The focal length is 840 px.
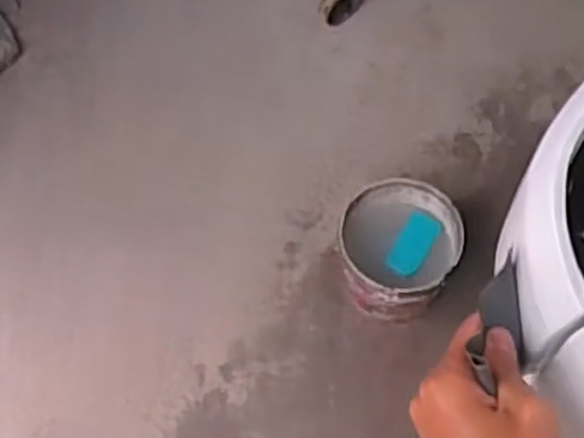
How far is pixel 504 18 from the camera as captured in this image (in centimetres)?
184.9

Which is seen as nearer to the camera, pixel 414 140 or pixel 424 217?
pixel 424 217

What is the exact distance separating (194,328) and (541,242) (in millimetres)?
1124

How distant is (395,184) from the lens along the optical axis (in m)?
1.445

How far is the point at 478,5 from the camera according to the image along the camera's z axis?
183.9cm

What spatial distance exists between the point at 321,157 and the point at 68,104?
55.9cm

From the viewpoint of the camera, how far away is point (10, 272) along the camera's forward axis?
5.166 ft

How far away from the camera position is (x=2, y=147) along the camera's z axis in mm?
1715

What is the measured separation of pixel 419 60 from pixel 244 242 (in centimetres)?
56.5

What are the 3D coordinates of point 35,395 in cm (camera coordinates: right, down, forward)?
(-44.9, 31.0, 149.8)

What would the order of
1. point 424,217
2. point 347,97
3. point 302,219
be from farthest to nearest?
1. point 347,97
2. point 302,219
3. point 424,217

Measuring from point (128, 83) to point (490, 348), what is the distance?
1552mm

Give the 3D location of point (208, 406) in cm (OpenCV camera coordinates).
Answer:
(-14.4, 32.4, 146.6)

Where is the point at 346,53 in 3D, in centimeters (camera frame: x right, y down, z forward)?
(11.7, -35.6, 181.2)

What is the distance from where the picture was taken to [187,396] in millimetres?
1469

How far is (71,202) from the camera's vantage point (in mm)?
1650

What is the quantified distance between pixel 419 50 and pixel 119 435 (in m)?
0.992

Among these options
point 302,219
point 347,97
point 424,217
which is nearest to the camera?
point 424,217

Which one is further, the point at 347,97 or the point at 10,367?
the point at 347,97

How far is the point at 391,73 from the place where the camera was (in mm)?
1790

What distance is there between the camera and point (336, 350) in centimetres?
152.0

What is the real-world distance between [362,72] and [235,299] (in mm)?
582

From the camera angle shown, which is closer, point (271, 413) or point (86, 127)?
point (271, 413)
